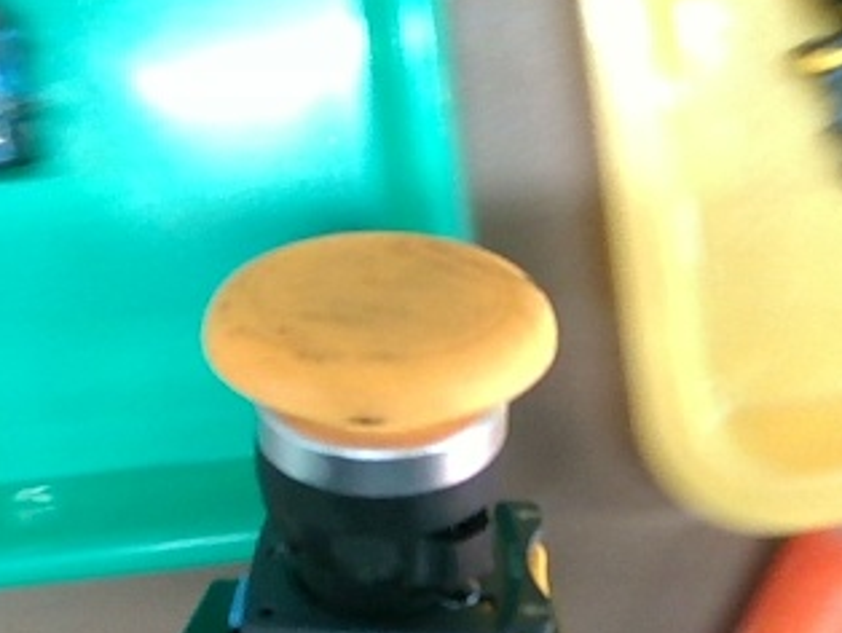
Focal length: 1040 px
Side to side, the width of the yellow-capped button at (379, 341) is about 4.4 centimetres.
